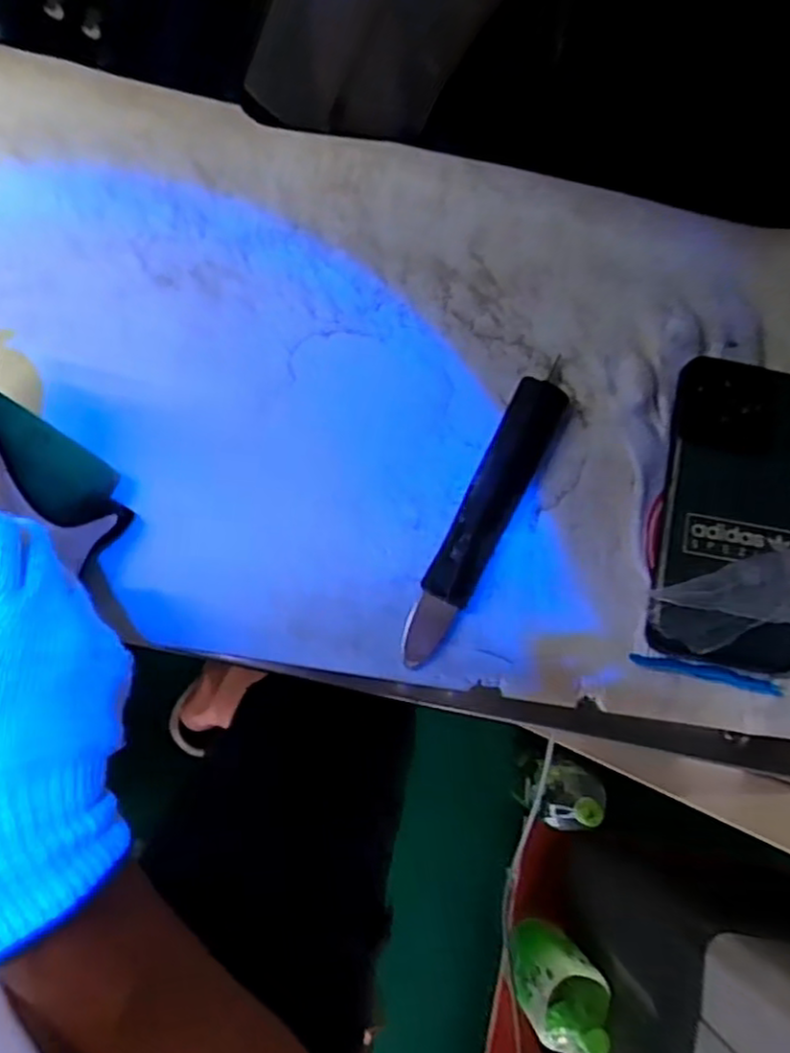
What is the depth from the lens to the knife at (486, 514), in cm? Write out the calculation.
Edges: (558, 369), (409, 669)
Real size across the view ≈ 18.1 cm
Size in pixels = sqrt((558 - 409)^2 + (669 - 369)^2) = 335 px
Focal length ≈ 720 px
Depth = focal length * real size / size in pixels = 720 * 18.1 / 335 = 38.9 cm
